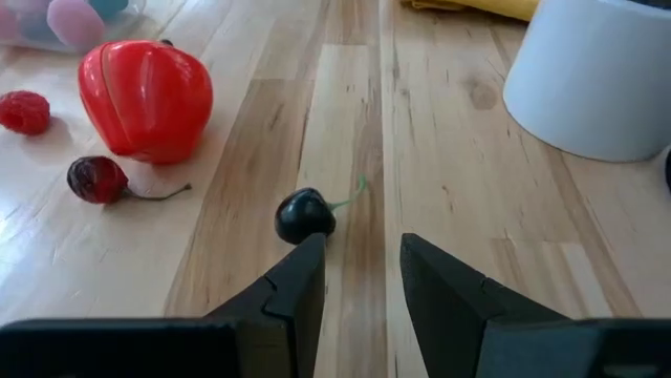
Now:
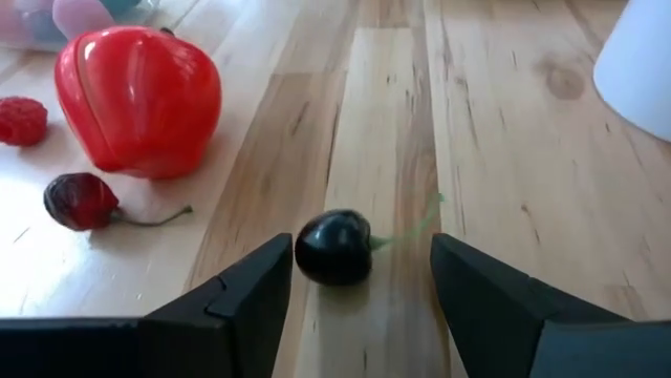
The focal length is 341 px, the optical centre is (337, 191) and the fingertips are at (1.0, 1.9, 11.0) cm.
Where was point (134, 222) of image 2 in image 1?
[142, 197]
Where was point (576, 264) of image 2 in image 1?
[475, 225]
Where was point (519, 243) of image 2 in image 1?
[439, 212]
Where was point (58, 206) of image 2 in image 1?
[81, 182]
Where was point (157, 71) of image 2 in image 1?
[163, 76]
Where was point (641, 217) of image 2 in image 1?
[521, 194]
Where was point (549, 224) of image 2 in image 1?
[461, 198]
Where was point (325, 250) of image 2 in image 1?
[297, 220]
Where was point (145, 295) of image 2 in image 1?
[154, 251]
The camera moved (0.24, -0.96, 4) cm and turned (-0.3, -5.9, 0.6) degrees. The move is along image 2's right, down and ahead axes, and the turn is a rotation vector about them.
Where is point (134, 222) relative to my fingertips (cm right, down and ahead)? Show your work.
In image 1: (142, 197)
Lens distortion: small
With the camera's turn undone = (142, 197) rotated by (0.3, 5.9, -0.6) degrees = (186, 197)
Shift in x = 186 - 134 = 52 px
Pixels from centre = 186 - 337 = -151 px
Depth = (focal length * move right - pixels from centre * move ahead) / shift = (341 * 0.24 - (-151) * 4) / 52 = (81.84 - (-604)) / 52 = 685.84 / 52 = 13.2 cm
Right of the camera = (x - centre x) * depth / focal length = (134 - 337) * 13.2 / 341 = -7.9 cm
Down from the camera = (y - centre y) * depth / focal length = (222 - 191) * 13.2 / 341 = 1.2 cm
Offset = (right, down, depth) - fingertips = (-7.9, 1.2, 13.2) - (1.0, 1.9, 11.0) = (-8.9, -0.7, 2.2) cm
Between the fingers? no
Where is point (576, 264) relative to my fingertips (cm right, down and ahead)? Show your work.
In image 1: (475, 225)
Lens distortion: small
With the camera's turn undone = (475, 225) rotated by (0.3, 5.9, -0.6) degrees = (518, 223)
Shift in x = 518 - 576 = -58 px
Pixels from centre = 518 - 337 = 181 px
Depth = (focal length * move right - pixels from centre * move ahead) / shift = (341 * 0.24 - 181 * 4) / (-58) = (81.84 - 724) / (-58) = -642.16 / (-58) = 11.1 cm
Right of the camera = (x - centre x) * depth / focal length = (576 - 337) * 11.1 / 341 = 7.8 cm
Down from the camera = (y - centre y) * depth / focal length = (264 - 191) * 11.1 / 341 = 2.4 cm
Offset = (right, down, depth) - fingertips = (7.8, 2.4, 11.1) - (1.0, 1.9, 11.0) = (6.8, 0.5, 0.1) cm
Between the fingers? no
